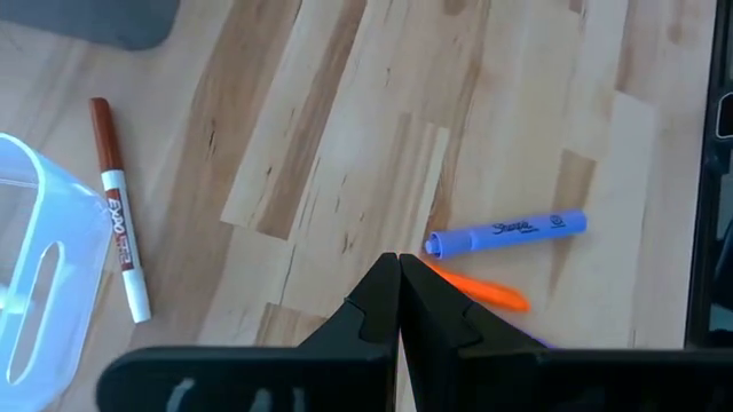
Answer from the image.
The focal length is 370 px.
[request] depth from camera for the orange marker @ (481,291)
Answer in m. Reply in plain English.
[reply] The camera sees the orange marker @ (481,291) at a depth of 0.253 m.
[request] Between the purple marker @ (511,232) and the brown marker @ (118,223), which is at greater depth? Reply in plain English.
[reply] Given the purple marker @ (511,232) and the brown marker @ (118,223), the farther one from the lens is the purple marker.
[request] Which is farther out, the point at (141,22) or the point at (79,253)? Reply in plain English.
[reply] Of the point at (141,22) and the point at (79,253), the one with the larger depth is the point at (141,22).
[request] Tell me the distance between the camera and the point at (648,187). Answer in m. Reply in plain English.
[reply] The scene depth at the point at (648,187) is 0.306 m.
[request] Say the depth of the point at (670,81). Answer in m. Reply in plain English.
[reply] The z-distance from the camera to the point at (670,81) is 0.328 m.
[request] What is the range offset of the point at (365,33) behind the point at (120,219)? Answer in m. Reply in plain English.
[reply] Along the viewing axis, the point at (365,33) lies beyond the point at (120,219) by 0.057 m.
